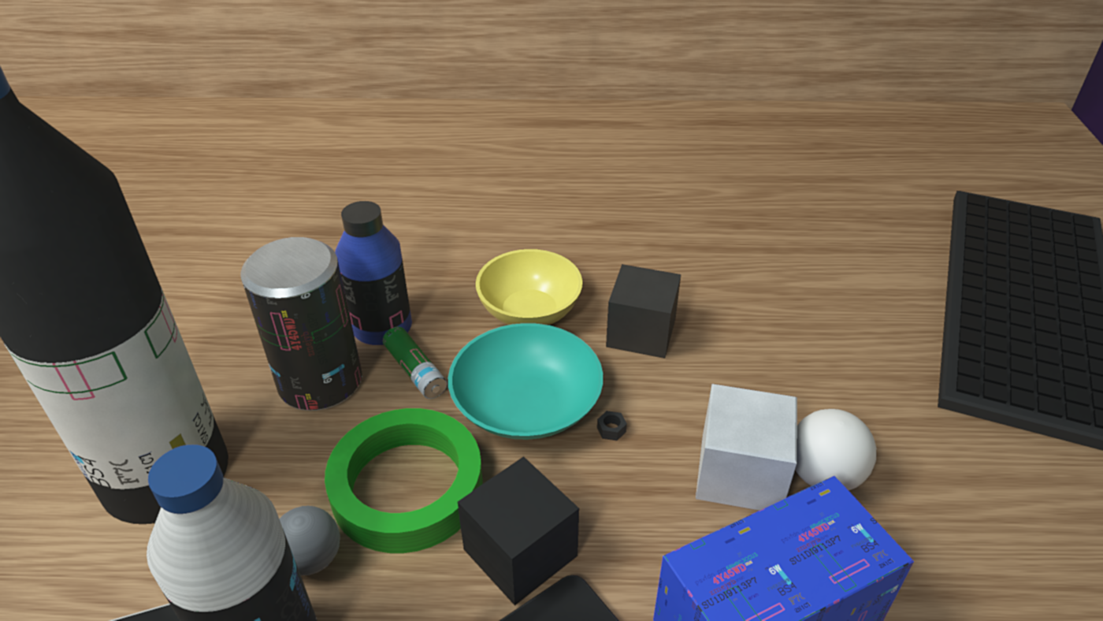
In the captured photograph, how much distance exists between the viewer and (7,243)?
41.6cm

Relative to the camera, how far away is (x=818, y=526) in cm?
48.4

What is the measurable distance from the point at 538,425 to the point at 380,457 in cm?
11.7

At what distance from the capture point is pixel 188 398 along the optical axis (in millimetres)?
543

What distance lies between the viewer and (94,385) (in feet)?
1.588

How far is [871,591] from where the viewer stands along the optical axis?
46.5 cm

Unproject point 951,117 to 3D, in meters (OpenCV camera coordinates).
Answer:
(0.465, -0.224, 0.980)

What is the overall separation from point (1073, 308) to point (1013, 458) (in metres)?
0.178

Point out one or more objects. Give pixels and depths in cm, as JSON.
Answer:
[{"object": "bottle", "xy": [220, 545], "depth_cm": 39.9}]

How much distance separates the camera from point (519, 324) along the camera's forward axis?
676mm

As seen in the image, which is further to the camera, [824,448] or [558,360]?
[558,360]

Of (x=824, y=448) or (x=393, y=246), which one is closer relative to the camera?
(x=824, y=448)

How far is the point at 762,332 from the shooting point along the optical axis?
711mm

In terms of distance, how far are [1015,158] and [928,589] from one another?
0.576 m

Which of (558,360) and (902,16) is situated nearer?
(558,360)

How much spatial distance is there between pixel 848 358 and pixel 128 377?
0.526 metres

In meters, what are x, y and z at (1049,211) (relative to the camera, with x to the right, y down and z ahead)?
(0.481, -0.096, 0.816)

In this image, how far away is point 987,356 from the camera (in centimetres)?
66.4
